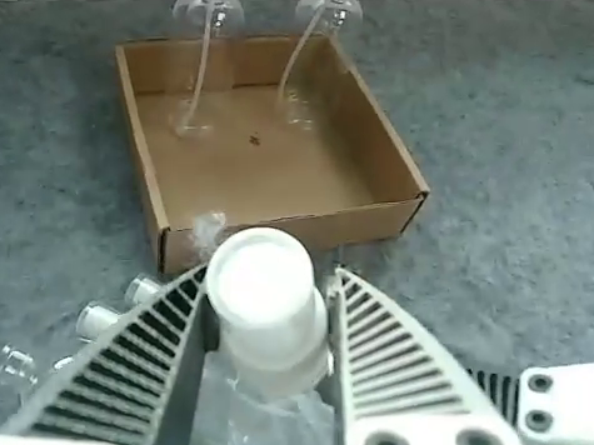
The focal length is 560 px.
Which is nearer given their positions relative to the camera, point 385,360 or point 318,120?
point 385,360

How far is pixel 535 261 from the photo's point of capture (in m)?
0.44

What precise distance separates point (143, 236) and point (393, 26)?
358mm

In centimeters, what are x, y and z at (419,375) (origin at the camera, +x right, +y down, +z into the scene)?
(2.0, 2.5, 9.8)

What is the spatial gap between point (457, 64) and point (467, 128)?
8.9 centimetres

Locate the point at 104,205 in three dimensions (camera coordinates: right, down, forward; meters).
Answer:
(-0.134, -0.012, 0.385)

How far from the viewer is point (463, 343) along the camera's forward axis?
1.268 feet

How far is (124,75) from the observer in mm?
408

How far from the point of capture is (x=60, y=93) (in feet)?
1.43

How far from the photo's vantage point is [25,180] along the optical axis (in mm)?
384

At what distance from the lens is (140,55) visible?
439 millimetres

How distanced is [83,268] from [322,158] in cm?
21.2

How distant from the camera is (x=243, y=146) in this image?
0.46m

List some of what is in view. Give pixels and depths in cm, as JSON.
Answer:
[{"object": "box floor", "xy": [283, 175], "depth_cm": 45.2}]

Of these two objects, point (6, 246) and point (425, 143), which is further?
point (425, 143)

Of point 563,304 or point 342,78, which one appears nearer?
point 563,304

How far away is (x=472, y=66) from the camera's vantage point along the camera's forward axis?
22.29 inches

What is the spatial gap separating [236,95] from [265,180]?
97mm
